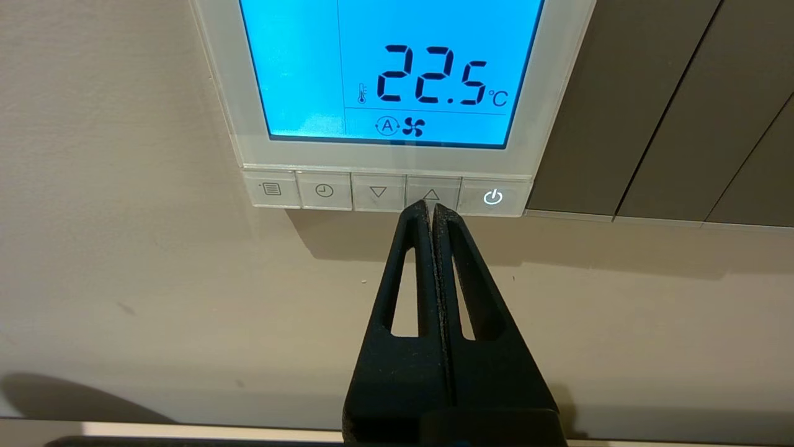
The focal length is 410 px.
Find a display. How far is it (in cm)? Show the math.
Location: (387, 72)
Edges: (255, 74), (524, 74)
Span in pixels = 524 − 255 = 269 px
Real span ≈ 6.5 cm
Distance = focal length × real span / span in pixels = 410 × 6.5 / 269 = 9.9 cm
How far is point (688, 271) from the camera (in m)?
0.17
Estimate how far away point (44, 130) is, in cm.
13.0
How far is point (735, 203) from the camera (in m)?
0.12
